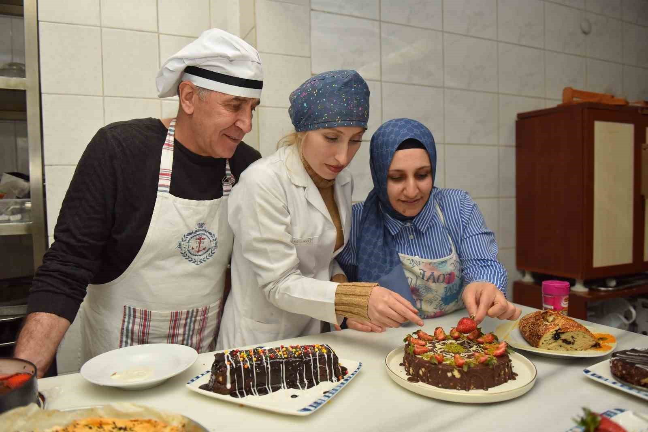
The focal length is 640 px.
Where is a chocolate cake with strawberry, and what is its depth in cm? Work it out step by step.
Position in the image: (458, 358)
Edge pixels: (403, 354), (510, 362)
Size in the image = sqrt((510 - 403)^2 + (362 - 354)^2) = 107 px
Physical size ≈ 20.6 cm
Distance = focal length * physical size / size in the image = 640 * 20.6 / 107 = 123.2 cm
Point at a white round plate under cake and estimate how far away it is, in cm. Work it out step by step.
Position in the image: (463, 394)
Edge pixels: (390, 377), (533, 385)
Size in the image = sqrt((533 - 390)^2 + (385 - 377)^2) = 143 px
Physical size ≈ 26.6 cm
Distance = focal length * physical size / size in the image = 640 * 26.6 / 143 = 119.0 cm
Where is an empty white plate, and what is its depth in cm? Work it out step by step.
Position in the image: (139, 366)
Edge pixels: (81, 375), (197, 355)
Size in the image = sqrt((197 - 81)^2 + (375 - 355)^2) = 118 px
Physical size ≈ 23.7 cm
Distance = focal length * physical size / size in the image = 640 * 23.7 / 118 = 128.5 cm
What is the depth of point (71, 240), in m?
1.514
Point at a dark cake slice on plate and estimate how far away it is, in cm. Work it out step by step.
Position in the image: (273, 370)
Edge pixels: (200, 386), (343, 366)
Size in the image = sqrt((343 - 200)^2 + (386 - 366)^2) = 144 px
Physical size ≈ 27.7 cm
Distance = focal length * physical size / size in the image = 640 * 27.7 / 144 = 123.1 cm
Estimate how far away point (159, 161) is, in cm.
165.6
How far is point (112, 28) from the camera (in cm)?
215.7
